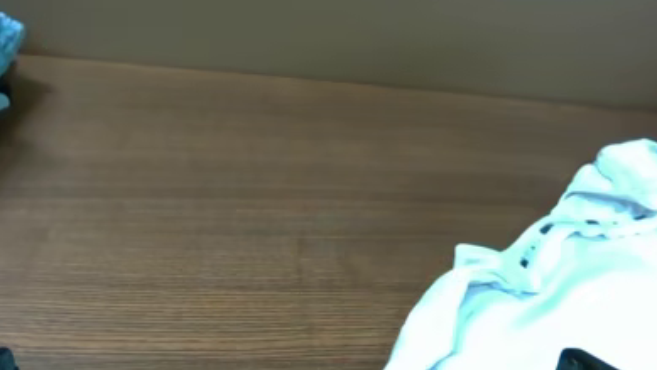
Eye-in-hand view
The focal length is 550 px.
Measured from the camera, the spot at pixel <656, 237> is 46.5cm away.
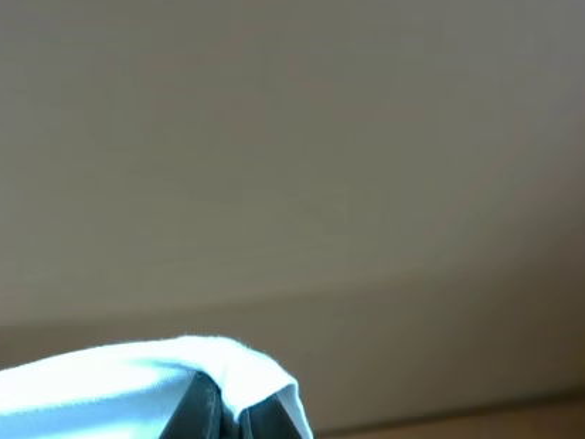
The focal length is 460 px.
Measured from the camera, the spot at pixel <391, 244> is 39.5cm away.
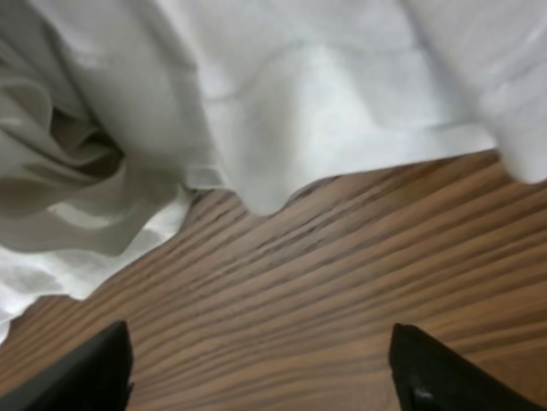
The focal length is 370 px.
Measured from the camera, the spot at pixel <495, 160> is 9.4cm away.
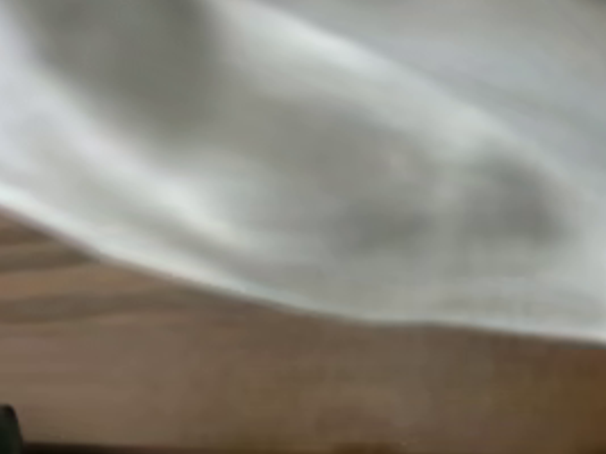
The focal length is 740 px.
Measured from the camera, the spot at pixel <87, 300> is 17.5cm away.
